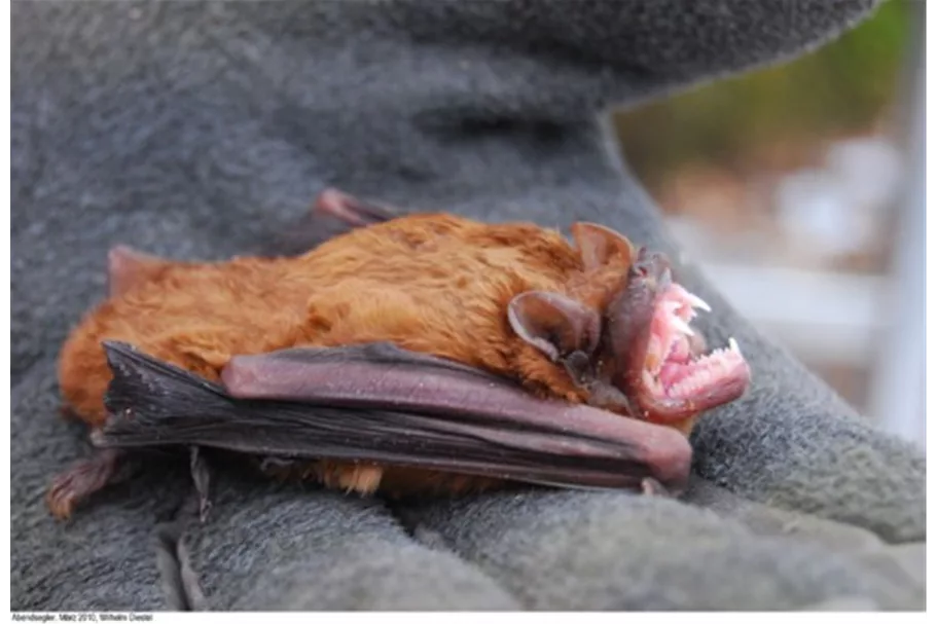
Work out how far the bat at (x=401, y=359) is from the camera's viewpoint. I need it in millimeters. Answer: Around 178 millimeters.
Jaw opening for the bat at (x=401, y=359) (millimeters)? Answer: Somewhere near 33 millimeters.
